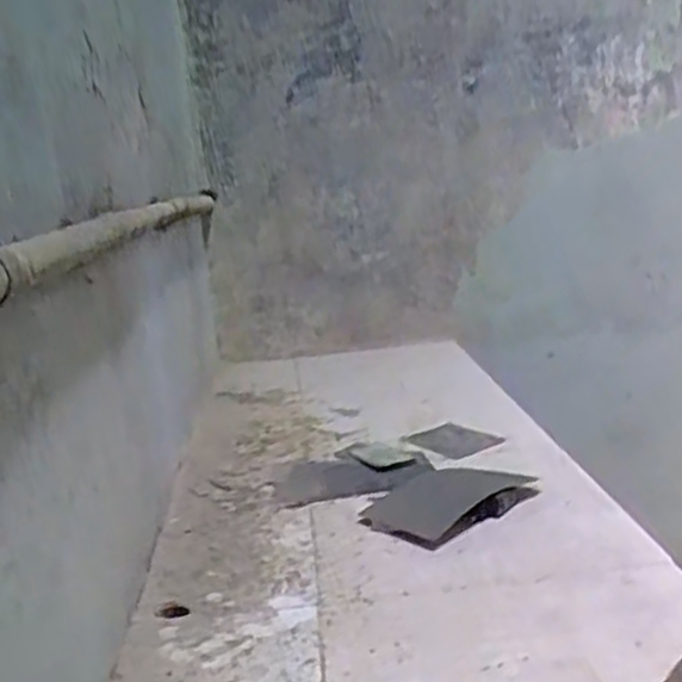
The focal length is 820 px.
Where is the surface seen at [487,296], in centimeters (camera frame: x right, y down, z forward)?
(36.9, -11.2, 206.3)

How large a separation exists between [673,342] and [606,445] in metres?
0.325

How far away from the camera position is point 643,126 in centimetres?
208.5

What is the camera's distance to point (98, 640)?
82.0cm

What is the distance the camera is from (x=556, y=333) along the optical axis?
6.948ft

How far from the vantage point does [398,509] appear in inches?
42.97

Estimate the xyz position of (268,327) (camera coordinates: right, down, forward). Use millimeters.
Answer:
(-179, -33, 2034)

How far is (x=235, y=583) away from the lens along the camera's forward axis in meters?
0.951

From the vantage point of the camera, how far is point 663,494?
2171mm

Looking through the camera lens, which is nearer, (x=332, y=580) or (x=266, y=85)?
(x=332, y=580)

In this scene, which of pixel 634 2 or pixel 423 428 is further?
pixel 634 2

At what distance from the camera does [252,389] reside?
177.5cm

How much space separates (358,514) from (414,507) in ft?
0.250

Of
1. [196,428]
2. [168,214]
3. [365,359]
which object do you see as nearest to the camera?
[168,214]

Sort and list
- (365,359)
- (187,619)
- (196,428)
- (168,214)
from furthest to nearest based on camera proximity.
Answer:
(365,359) > (196,428) > (168,214) > (187,619)

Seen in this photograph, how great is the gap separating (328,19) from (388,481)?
4.034 feet

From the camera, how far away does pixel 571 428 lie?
2.127m

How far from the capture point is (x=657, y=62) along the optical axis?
2049 millimetres

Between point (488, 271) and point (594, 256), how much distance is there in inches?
11.49

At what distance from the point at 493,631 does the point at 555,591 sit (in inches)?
3.98

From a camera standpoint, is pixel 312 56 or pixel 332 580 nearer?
pixel 332 580

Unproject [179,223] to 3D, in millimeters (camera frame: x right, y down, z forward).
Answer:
(-267, -194, 1360)

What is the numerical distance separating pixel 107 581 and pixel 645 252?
5.553 feet
